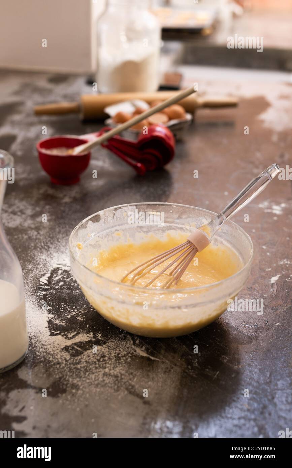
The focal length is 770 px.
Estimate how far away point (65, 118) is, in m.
1.648
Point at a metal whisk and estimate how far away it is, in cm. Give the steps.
Location: (201, 235)
Endpoints: (131, 283), (278, 169)
Span in pixels = √((278 − 131)² + (283 − 169)²) = 186 px
Actual span ≈ 22.7 cm
Depth = focal length × actual span / span in pixels = 770 × 22.7 / 186 = 94.0 cm
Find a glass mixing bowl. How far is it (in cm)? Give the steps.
Location: (155, 301)
Endpoints: (70, 253), (242, 287)
Span in pixels = √((242 − 70)² + (287 − 253)²) = 175 px
Actual span ≈ 20.0 cm
Depth = focal length × actual span / span in pixels = 770 × 20.0 / 175 = 88.0 cm
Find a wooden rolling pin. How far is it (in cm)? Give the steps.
Location: (103, 100)
Endpoints: (34, 107), (236, 99)
Span in pixels = √((236 − 34)² + (107 − 99)²) = 202 px
Actual span ≈ 42.3 cm
Depth = focal length × actual span / span in pixels = 770 × 42.3 / 202 = 161.2 cm
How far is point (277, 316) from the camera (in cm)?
96.1
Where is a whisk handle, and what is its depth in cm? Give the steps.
Location: (250, 191)
Endpoints: (224, 215), (278, 165)
Span in pixels = √((278 − 224)² + (215 − 165)²) = 74 px
Actual span ≈ 9.0 cm
Depth = focal length × actual span / span in pixels = 770 × 9.0 / 74 = 93.6 cm
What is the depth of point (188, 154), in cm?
148.8
